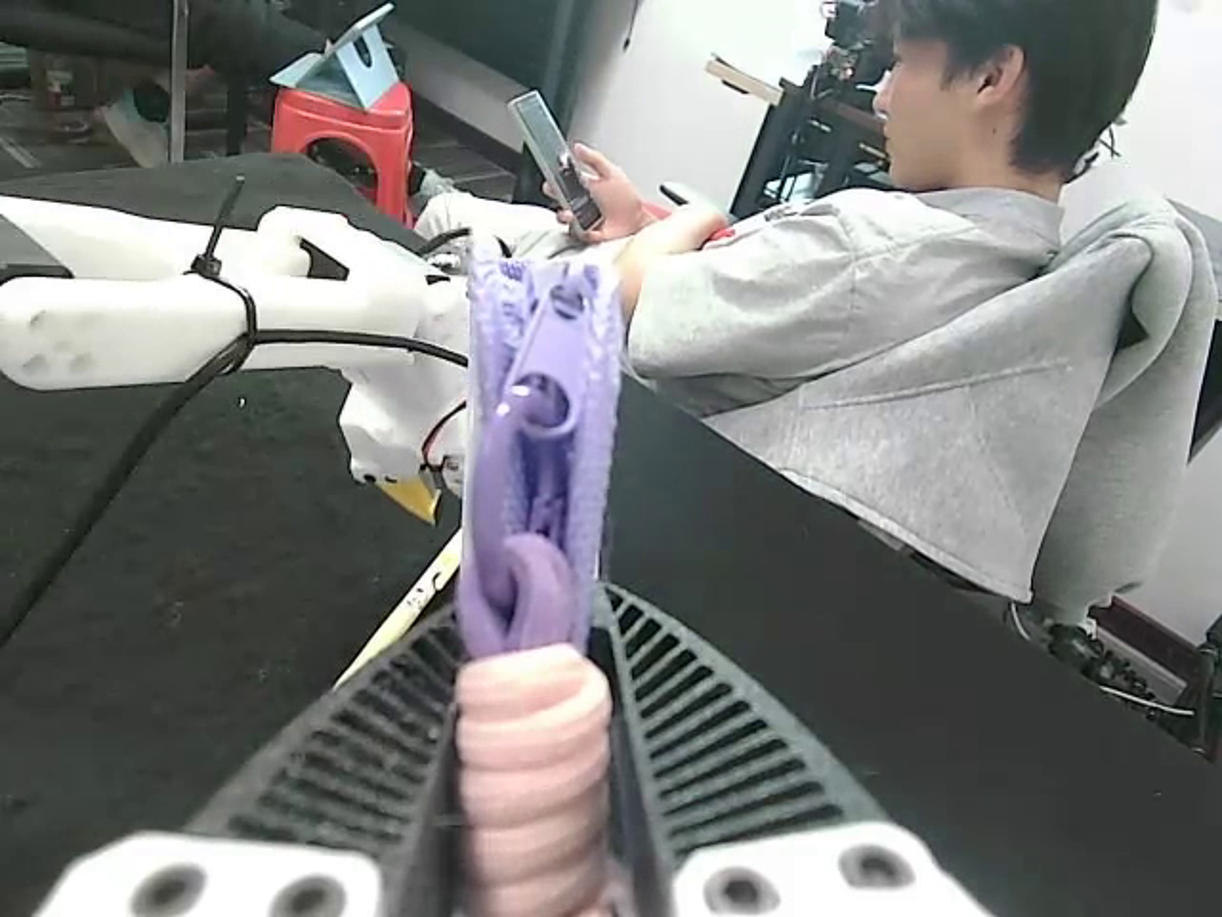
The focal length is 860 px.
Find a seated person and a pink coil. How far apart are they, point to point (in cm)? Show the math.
Seated person: pixel (896, 289), depth ≈ 65.8 cm
Pink coil: pixel (531, 742), depth ≈ 10.2 cm
Gap across the image ≈ 27.9 cm
Depth gap = 65.8 − 10.2 = 55.6 cm
Total distance = √(gap across the image² + depth gap²) = √(27.9² + 55.6²) = 62.2 cm
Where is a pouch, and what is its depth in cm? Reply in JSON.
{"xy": [531, 453], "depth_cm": 10.9}
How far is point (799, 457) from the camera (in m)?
0.695
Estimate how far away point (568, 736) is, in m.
0.104
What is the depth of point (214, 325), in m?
0.272
